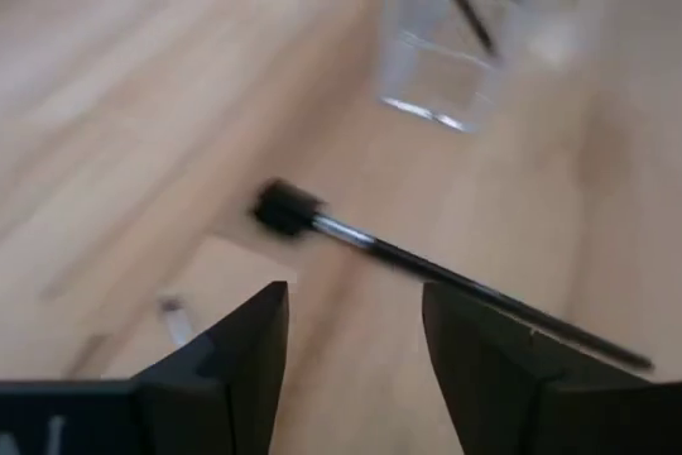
quick check: the brush located at 419,263 left or right of the tool tip
Answer:
right
tcp to the brush located at 419,263 along the approach axis, how far
(in centimetres) Digits only.
Answer:
4.8
